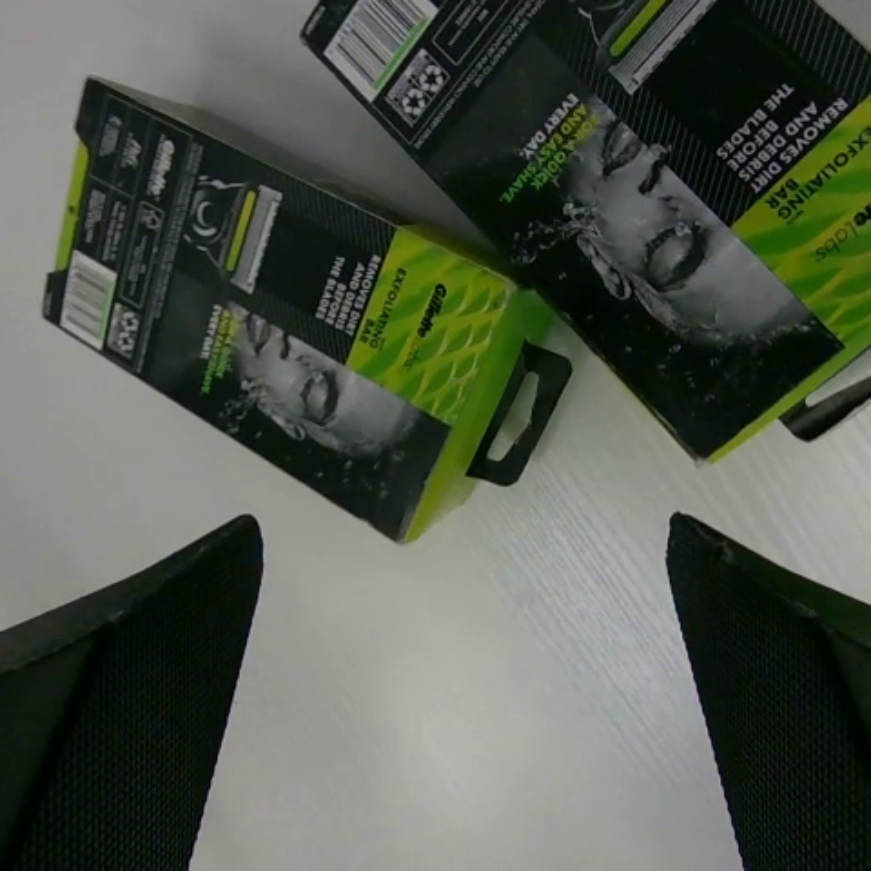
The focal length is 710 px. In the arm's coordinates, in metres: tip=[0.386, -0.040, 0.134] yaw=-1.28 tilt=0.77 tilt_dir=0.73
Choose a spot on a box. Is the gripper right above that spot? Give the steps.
Box: pixel (336, 340)
Where the gripper would land: (591, 435)
Gap right in the image ≈ -0.073 m
Gap up in the image ≈ 0.038 m
Image right, in the arm's axes = (cos(yaw), sin(yaw)) = (cos(-1.28), sin(-1.28)) = (0.287, -0.958)
Image up, in the arm's axes = (-sin(yaw), cos(yaw)) = (0.958, 0.287)
Move = gap right × image right + gap up × image up = -0.073 × (0.287, -0.958) + 0.038 × (0.958, 0.287) = (0.015, 0.081) m
Target = tip + move = (0.386, -0.040) + (0.015, 0.081) = (0.401, 0.041) m
Distance to move = √(0.015² + 0.081²) = 0.082 m
Lined up (within 0.02 m)? 0.082 ≥ 0.02, so no
